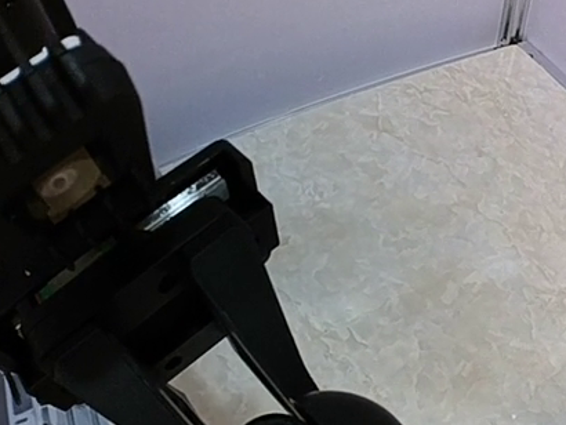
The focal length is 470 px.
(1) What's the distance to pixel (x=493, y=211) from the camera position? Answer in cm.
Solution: 48.9 cm
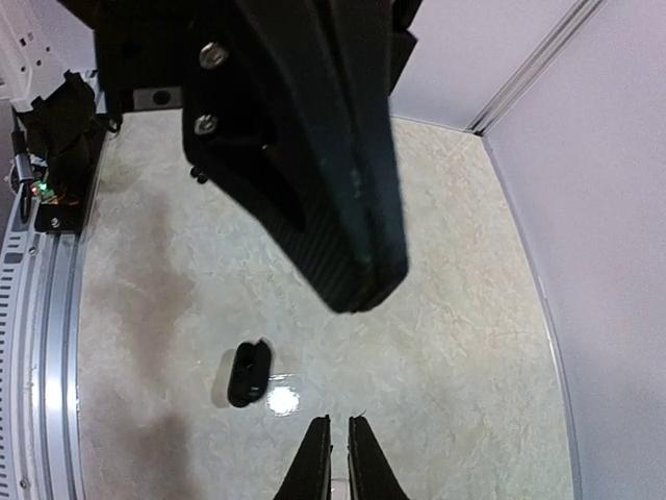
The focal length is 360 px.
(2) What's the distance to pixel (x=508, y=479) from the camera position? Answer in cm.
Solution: 40.1 cm
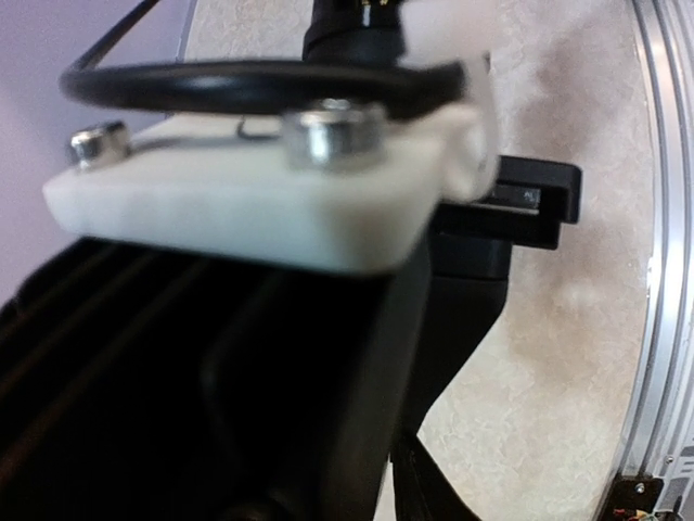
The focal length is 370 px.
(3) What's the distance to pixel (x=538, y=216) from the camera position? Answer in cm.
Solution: 7.9 cm
